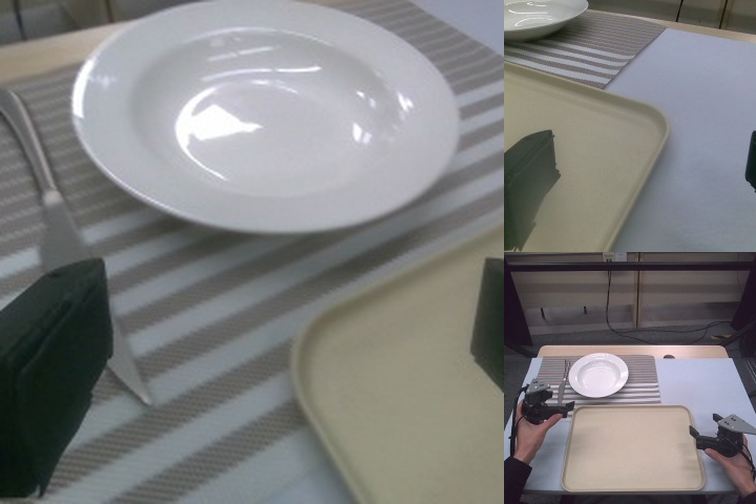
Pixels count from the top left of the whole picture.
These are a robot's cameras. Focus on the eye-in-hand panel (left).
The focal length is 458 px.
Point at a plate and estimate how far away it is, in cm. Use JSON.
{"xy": [265, 112], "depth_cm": 28.3}
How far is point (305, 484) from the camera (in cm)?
16.5
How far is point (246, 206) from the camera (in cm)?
20.5
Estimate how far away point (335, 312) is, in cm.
19.9
